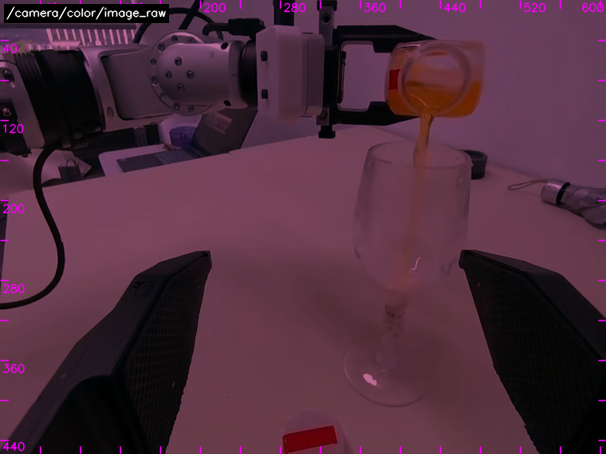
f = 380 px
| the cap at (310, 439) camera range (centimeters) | 24 |
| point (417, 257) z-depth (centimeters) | 22 |
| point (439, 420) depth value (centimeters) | 26 |
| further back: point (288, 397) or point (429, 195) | point (288, 397) |
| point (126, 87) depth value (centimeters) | 27 |
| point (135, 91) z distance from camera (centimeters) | 27 |
